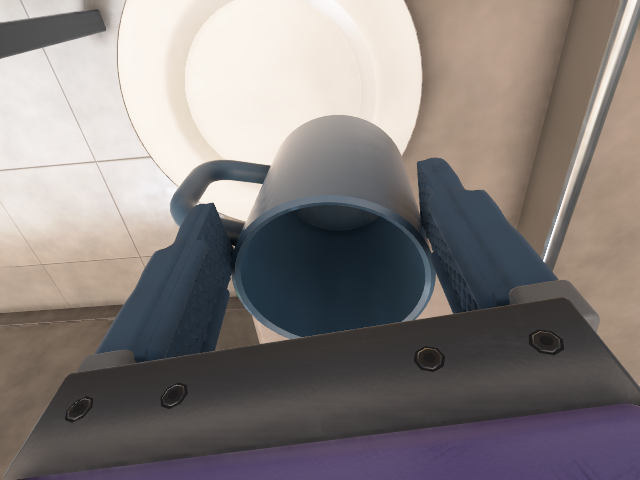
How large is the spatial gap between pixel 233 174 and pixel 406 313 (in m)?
0.114

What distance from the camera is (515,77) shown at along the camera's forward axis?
0.335m

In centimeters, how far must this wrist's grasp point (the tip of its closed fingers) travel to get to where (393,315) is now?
6.1

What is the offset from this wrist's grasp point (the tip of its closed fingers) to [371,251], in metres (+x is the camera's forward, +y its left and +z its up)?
(0.067, -0.030, -0.018)

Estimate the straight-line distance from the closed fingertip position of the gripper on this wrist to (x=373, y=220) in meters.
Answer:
0.095

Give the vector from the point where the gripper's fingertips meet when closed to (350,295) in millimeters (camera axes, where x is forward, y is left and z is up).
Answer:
(47, -16, -41)

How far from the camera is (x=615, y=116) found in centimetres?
35.5

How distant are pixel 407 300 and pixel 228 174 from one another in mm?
112

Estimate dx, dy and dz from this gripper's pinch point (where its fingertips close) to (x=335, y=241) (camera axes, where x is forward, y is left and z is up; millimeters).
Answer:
(86, -10, -12)

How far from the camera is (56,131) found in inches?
48.90

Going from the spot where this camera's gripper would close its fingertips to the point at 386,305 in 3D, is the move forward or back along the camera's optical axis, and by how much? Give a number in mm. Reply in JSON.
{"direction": "forward", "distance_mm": 29}

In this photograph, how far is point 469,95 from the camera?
1.127 ft

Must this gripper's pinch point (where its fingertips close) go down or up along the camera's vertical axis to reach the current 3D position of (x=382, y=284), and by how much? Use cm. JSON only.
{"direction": "down", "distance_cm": 3.4}

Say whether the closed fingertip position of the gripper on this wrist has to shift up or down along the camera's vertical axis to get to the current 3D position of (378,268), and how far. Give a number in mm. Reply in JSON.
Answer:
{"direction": "down", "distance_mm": 27}

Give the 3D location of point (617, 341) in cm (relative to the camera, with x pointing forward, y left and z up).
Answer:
(54.2, -43.0, -14.7)

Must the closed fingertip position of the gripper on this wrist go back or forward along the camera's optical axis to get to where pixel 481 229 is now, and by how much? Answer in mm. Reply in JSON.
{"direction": "back", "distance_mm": 55}

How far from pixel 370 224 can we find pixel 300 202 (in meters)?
0.116

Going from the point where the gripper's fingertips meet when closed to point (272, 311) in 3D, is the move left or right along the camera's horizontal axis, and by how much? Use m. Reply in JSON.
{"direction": "left", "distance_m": 0.022}

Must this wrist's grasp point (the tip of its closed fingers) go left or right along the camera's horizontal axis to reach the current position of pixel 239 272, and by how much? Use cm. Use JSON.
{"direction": "left", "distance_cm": 3.3}

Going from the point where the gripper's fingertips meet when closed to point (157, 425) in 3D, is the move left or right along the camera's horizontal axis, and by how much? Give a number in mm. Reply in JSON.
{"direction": "left", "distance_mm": 26}
